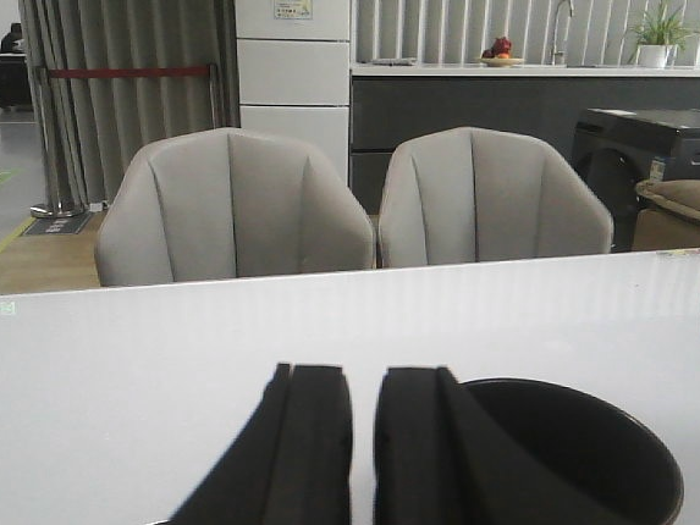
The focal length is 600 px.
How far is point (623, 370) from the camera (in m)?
0.658
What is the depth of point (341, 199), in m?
1.113
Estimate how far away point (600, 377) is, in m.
0.644
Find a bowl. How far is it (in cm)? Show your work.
Location: (589, 442)
Edges: (493, 378), (681, 504)
Apparent span = √((681 − 493)² + (504 − 378)²) = 226 px
True span ≈ 14.8 cm
Distance from the camera = focal length × true span / apparent span = 600 × 14.8 / 226 = 39.3 cm
